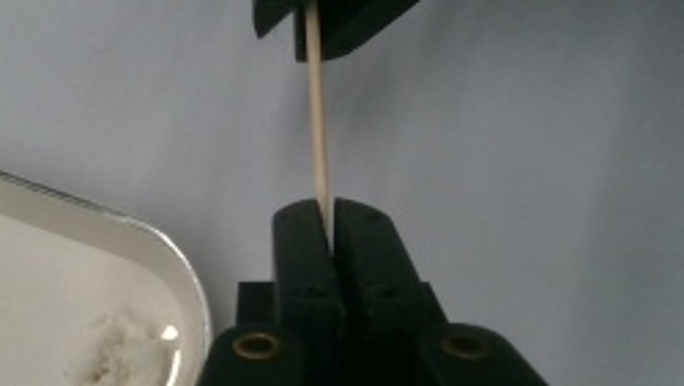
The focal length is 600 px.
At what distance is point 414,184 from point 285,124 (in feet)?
0.13

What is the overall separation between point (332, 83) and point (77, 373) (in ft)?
0.33

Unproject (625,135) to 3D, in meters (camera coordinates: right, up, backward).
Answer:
(0.074, 0.015, -0.168)

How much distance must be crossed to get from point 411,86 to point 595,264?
6.6 centimetres

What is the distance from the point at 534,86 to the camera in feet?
0.56

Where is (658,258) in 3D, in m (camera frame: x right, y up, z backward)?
(0.078, -0.017, -0.159)

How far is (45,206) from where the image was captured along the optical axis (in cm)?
14.1

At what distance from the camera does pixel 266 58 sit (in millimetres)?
170

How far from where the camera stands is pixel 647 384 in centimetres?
15.0

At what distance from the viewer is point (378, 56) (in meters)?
0.17

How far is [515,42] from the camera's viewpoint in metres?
0.17

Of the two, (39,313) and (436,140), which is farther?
(436,140)

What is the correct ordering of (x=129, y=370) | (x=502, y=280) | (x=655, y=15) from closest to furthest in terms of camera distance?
(x=129, y=370)
(x=502, y=280)
(x=655, y=15)

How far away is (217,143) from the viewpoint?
0.532ft

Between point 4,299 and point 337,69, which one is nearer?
point 4,299

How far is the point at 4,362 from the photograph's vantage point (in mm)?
140

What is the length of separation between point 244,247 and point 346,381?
0.08 m

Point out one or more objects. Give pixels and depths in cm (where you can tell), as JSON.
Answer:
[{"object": "thin wooden skewer", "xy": [316, 121]}, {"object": "white tray", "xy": [151, 245], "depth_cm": 13.8}]
